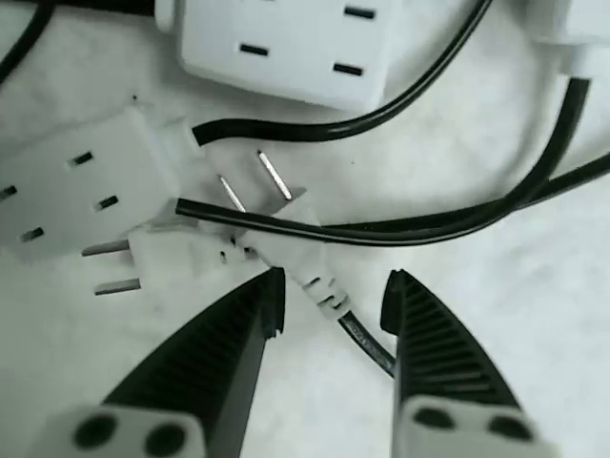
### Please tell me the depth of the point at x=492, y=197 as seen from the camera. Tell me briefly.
In camera coordinates, the point at x=492, y=197 has a depth of 131 millimetres.

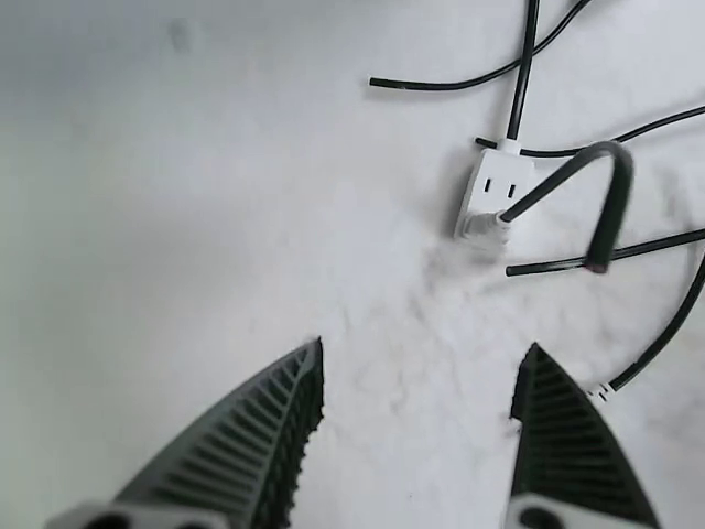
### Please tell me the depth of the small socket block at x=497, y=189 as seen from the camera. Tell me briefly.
In camera coordinates, the small socket block at x=497, y=189 has a depth of 239 millimetres.

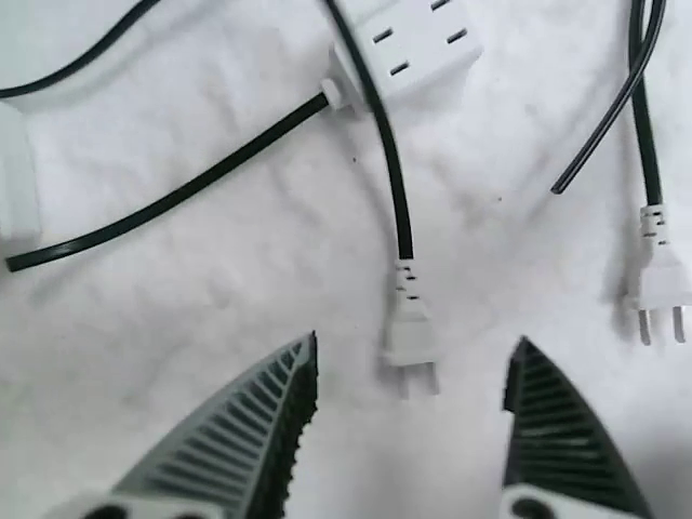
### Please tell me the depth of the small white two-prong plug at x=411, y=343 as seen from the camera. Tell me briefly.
In camera coordinates, the small white two-prong plug at x=411, y=343 has a depth of 181 millimetres.

